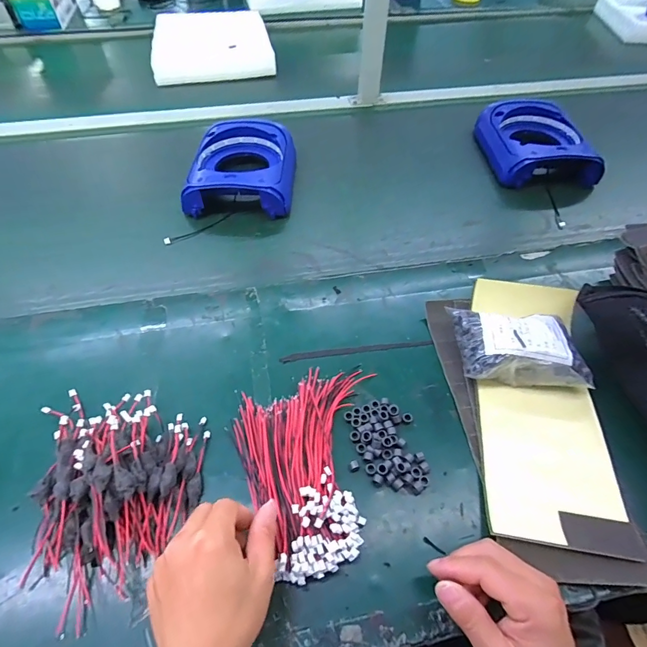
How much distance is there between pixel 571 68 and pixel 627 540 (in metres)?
1.428

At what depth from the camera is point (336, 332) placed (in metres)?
0.481

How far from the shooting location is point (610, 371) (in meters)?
0.412

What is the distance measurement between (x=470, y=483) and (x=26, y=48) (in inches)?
57.70

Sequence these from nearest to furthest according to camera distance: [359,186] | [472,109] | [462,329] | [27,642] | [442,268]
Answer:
[27,642] → [462,329] → [442,268] → [359,186] → [472,109]

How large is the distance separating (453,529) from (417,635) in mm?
85

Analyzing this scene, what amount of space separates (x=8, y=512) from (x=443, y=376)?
0.451 m

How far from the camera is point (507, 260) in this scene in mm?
560

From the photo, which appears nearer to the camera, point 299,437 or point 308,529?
point 308,529

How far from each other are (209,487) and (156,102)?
3.515 ft

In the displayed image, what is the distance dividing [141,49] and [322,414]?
4.034ft

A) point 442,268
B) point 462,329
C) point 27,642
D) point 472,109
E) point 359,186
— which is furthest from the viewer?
point 472,109

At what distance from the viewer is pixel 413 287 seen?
530 millimetres

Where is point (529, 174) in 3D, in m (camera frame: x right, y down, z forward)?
(0.340, -0.247, 0.637)

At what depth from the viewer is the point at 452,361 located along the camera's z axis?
0.442 m

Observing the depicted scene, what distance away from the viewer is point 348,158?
0.738 meters

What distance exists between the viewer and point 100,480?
0.325 m

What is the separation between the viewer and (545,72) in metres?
1.298

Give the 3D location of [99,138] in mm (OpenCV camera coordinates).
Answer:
(-452, -373, 776)

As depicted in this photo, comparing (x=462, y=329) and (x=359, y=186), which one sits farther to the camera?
(x=359, y=186)

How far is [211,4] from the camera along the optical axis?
1.169 m

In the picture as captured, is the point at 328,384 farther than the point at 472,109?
No

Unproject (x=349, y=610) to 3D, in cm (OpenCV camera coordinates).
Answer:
(2.1, 23.1, 30.9)
